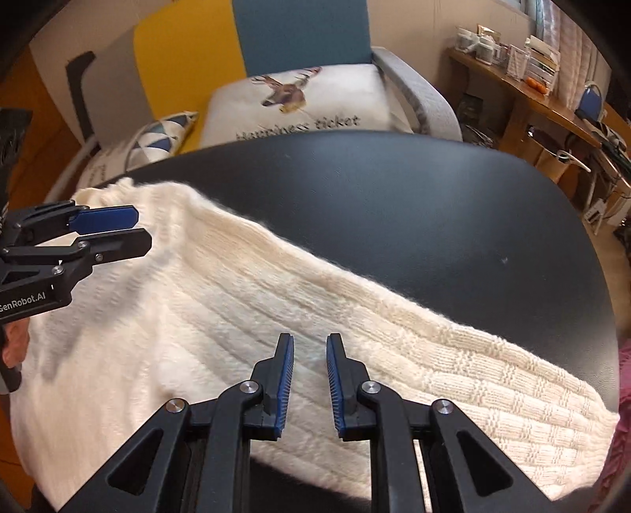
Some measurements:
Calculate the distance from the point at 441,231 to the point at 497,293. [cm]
6.3 centimeters
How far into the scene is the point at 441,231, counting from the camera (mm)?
161 millimeters
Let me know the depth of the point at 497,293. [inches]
5.3 inches
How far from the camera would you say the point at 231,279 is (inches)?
6.1 inches
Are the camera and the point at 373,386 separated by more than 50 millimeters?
Yes
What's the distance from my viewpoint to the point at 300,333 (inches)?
5.2 inches
